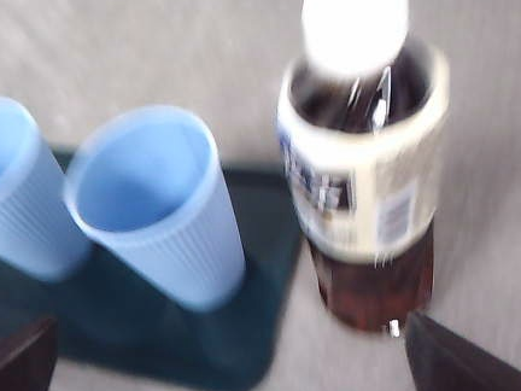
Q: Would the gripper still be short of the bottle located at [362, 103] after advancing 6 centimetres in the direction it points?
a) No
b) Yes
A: b
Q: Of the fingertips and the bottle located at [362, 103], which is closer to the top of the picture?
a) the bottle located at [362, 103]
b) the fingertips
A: a
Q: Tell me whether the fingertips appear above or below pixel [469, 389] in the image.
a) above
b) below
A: a
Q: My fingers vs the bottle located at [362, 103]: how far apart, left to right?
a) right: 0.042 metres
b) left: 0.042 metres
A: a
